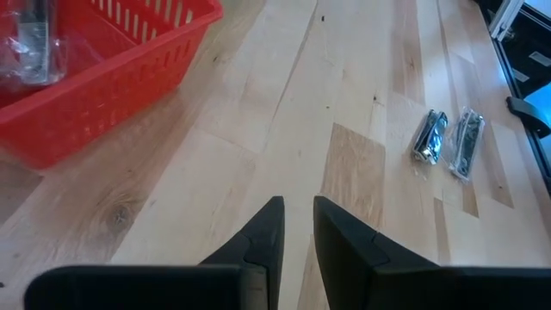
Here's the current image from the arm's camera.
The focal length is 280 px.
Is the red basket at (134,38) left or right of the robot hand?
left
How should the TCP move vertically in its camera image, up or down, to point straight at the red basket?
up
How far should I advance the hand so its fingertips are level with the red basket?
~0.092 metres
